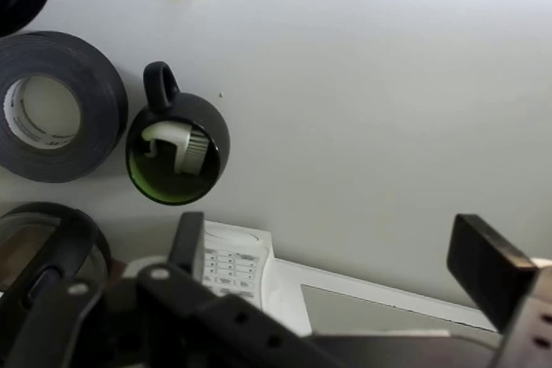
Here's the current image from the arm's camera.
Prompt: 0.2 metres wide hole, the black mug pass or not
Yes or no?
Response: yes

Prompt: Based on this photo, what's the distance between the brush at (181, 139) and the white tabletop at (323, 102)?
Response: approx. 0.181 metres

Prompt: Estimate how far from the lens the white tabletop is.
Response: approx. 0.517 metres

